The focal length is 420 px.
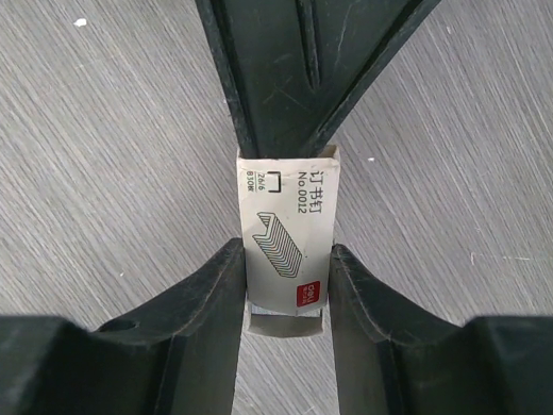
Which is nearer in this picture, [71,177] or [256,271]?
[256,271]

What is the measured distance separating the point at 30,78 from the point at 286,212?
17.0cm

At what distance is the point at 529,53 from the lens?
0.252 metres

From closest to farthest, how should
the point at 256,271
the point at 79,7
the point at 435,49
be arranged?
1. the point at 256,271
2. the point at 79,7
3. the point at 435,49

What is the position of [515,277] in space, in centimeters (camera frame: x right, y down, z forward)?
(16.0, 4.7, 27.1)

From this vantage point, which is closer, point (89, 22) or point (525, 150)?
point (89, 22)

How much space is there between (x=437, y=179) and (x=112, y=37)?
0.662 feet

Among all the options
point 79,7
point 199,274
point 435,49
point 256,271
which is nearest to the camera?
point 199,274

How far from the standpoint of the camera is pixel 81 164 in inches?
8.79

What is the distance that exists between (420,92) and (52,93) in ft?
0.669

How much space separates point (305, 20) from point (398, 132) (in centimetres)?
16.0

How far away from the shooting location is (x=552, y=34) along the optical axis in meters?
0.252

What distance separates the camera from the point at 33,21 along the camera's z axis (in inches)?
8.31

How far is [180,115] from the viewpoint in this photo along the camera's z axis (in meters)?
0.227

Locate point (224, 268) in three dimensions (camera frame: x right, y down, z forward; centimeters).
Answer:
(-1.4, 1.6, 11.3)

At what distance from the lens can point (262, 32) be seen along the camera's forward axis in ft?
0.334

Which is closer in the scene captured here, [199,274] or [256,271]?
[199,274]

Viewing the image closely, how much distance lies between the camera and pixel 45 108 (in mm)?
217

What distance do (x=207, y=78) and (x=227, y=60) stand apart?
0.132m

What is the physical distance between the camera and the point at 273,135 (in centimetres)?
11.8

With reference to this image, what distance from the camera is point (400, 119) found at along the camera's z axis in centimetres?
24.5

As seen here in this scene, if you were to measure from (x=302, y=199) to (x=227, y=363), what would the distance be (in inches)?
1.96

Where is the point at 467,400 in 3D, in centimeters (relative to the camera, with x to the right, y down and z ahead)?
(1.7, 1.7, 3.7)
